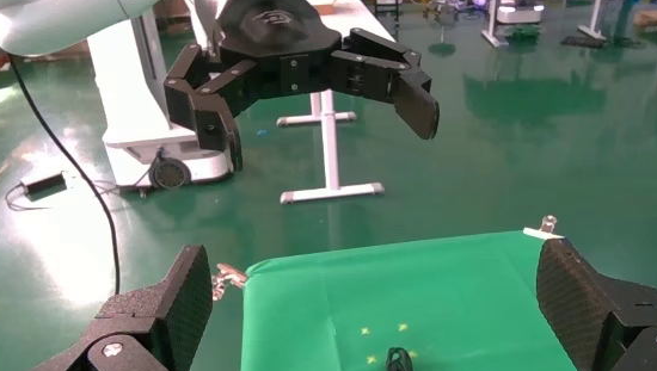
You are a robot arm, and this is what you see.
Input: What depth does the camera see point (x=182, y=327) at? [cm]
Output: about 12cm
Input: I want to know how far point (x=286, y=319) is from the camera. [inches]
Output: about 30in
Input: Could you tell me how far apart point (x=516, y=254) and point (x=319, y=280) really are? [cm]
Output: about 35cm
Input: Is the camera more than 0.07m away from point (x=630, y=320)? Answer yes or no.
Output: yes
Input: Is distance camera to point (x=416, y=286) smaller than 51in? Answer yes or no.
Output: yes
